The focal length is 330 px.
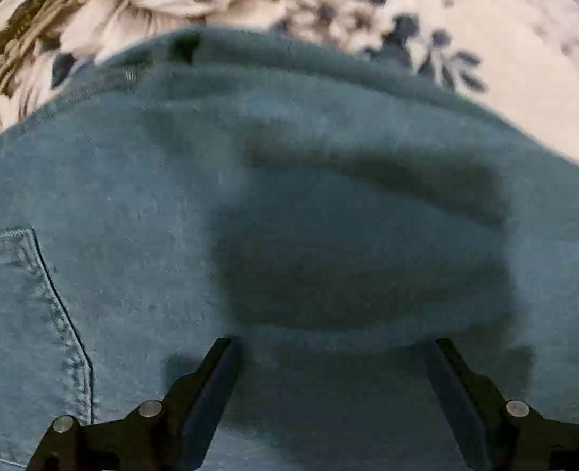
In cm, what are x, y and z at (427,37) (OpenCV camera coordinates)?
(8.2, -12.8, 16.5)

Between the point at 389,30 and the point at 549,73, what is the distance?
12.5 centimetres

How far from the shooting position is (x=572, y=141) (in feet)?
0.50

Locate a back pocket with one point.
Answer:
(15,321)

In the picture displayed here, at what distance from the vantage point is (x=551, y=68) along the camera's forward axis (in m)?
0.16

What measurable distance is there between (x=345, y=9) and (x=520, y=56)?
12.6 cm

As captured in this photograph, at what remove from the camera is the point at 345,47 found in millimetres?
173

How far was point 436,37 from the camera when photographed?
0.540 ft

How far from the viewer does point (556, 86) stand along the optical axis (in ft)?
0.51

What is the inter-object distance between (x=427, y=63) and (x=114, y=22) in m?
0.22

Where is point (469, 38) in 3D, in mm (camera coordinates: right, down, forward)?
(114, -135, 163)

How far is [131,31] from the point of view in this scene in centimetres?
17.4

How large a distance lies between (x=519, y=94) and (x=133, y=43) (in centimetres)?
25.5

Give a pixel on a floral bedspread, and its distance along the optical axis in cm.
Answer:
(436, 1), 16.7 cm

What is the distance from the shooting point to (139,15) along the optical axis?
0.577 feet

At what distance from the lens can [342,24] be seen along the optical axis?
0.17 m
